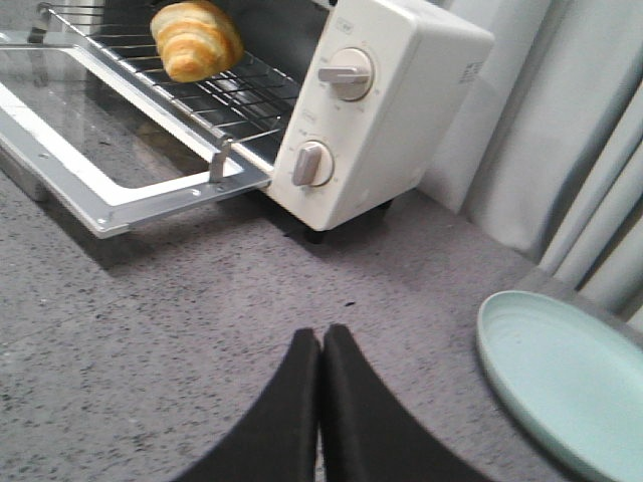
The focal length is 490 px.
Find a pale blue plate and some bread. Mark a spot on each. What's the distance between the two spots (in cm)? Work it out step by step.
Pale blue plate: pixel (566, 374), depth ≈ 42.5 cm
Bread: pixel (197, 39), depth ≈ 43.2 cm
Difference in the image plane ≈ 43.0 cm
Depth difference = 43.2 - 42.5 = 0.7 cm
Total distance = √(difference in the image plane² + depth difference²) = √(43.0² + 0.7²) = 43.0 cm
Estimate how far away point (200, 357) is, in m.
0.30
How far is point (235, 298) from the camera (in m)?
0.35
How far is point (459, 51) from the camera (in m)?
0.42
